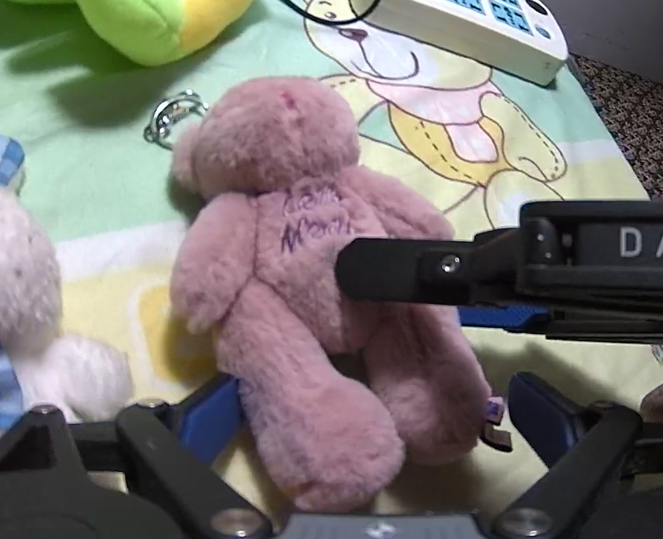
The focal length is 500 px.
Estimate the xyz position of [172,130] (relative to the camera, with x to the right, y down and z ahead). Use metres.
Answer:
(-0.073, -0.062, 0.211)

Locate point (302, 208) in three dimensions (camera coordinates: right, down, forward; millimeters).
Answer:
(-9, -19, 156)

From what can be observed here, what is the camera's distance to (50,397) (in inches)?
4.58

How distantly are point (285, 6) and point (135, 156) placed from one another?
0.16m

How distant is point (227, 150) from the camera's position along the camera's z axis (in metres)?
0.16

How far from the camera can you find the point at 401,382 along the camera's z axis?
0.15 m

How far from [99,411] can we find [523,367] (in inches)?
6.75

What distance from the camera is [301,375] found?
0.14 metres

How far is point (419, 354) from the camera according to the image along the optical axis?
15.0cm

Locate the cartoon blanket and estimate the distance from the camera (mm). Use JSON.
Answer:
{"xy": [503, 149], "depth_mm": 278}

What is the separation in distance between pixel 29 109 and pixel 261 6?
0.16 meters

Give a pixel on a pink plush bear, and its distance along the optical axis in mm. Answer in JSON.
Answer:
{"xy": [297, 281], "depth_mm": 148}

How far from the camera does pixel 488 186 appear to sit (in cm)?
25.7

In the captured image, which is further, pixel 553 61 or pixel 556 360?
pixel 553 61

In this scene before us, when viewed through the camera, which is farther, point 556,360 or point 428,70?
point 428,70

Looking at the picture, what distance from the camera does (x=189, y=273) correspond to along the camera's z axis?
5.67 inches

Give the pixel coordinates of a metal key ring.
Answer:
[174,115]

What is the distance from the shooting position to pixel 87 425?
0.313ft

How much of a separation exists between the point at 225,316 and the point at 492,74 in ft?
0.89

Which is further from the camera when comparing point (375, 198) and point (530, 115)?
point (530, 115)
